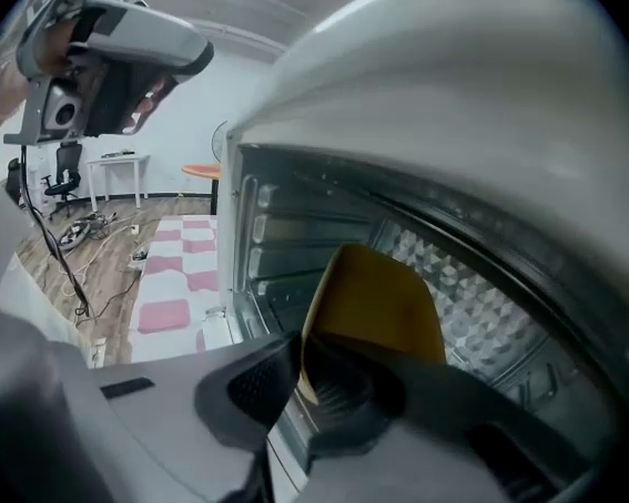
From this vantage point, how far off is the microwave at pixel x=286, y=237? No need to be exact. Reply in plain English.

The depth of the microwave at pixel x=286, y=237 is 20 cm.

Determine whether the surface at x=191, y=317 is positioned at a distance of less than 10 cm from the camera. Return a boolean.

false

Is the surface at x=191, y=319 nearer the camera than the surface at x=356, y=249, or is it the reverse? Reply in plain English.

Of the surface at x=356, y=249 and the surface at x=191, y=319, the one nearer the lens is the surface at x=356, y=249.

